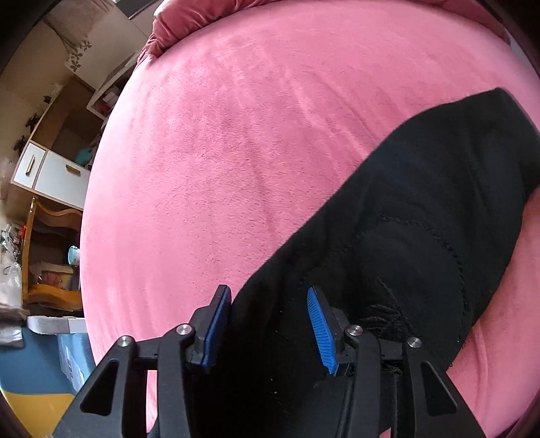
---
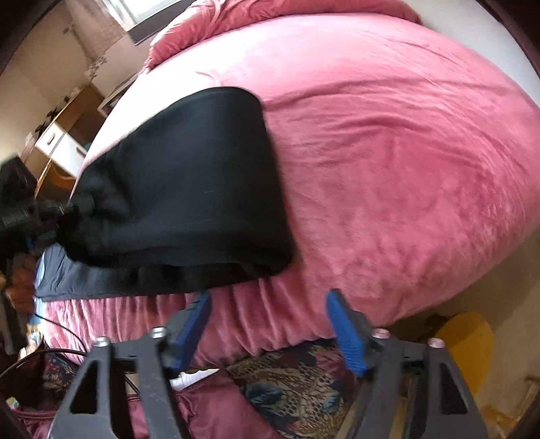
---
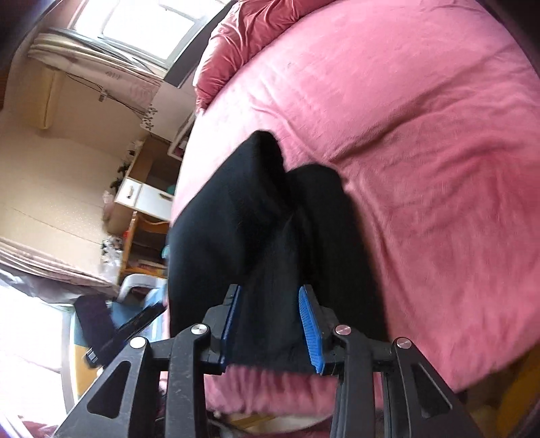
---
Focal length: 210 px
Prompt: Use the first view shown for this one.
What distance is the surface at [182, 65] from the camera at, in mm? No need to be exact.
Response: approx. 324 millimeters

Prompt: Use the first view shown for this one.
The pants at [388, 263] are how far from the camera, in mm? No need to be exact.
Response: approx. 127 millimeters

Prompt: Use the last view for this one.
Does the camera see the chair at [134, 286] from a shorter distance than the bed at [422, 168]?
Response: no

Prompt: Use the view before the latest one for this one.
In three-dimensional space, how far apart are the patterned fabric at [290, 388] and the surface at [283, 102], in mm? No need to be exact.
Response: approx. 302 millimeters

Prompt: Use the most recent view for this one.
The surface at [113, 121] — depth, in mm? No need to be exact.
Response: approx. 1535 millimeters

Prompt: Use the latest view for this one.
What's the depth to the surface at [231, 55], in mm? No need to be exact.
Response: approx. 775 millimeters

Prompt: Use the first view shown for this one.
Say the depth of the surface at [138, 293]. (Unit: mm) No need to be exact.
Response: approx. 211 millimeters

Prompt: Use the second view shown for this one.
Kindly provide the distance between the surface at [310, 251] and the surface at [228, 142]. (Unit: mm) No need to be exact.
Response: approx. 113 millimeters

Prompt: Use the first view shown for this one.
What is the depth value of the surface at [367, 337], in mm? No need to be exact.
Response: approx. 72 millimeters

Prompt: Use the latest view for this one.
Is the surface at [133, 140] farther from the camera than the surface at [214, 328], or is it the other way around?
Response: the surface at [133, 140]

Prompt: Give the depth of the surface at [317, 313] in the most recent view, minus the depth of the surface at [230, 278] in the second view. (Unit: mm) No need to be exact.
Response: -86 millimeters

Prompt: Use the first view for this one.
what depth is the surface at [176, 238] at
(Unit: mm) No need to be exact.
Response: approx. 205 millimeters

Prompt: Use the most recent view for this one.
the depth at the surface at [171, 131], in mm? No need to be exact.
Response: approx. 1793 millimeters

